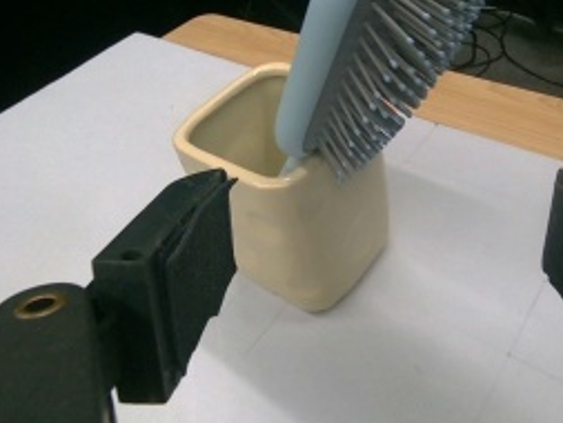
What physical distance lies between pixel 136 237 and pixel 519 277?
0.243 m

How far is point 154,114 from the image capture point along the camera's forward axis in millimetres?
457

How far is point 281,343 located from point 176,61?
0.356m

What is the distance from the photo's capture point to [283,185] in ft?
0.659

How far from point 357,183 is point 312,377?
10.4 cm

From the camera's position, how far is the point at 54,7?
1146mm

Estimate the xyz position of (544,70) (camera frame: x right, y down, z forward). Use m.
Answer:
(0.834, -0.450, 1.417)

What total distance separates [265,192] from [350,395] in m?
0.114

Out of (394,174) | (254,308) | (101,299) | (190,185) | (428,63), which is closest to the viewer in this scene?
(101,299)

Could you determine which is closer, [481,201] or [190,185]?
[190,185]

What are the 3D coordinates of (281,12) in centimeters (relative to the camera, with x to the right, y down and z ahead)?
(0.3, -63.5, 152.5)

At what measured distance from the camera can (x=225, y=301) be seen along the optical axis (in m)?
0.299

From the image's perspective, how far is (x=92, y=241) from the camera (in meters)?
0.362

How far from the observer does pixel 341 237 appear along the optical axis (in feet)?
0.783

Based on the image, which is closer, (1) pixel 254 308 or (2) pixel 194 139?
(2) pixel 194 139

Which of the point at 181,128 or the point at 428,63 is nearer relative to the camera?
the point at 428,63

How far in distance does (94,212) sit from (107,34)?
1.039 m

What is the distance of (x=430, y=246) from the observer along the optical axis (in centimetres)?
28.9

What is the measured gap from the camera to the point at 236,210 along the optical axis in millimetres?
228

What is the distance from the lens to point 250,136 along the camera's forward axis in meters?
0.278

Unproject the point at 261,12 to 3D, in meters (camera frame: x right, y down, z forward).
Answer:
(-0.059, -0.628, 1.517)

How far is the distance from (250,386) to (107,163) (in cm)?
24.2

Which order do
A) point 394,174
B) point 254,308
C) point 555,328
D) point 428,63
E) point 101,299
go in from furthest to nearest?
point 394,174 → point 254,308 → point 555,328 → point 428,63 → point 101,299
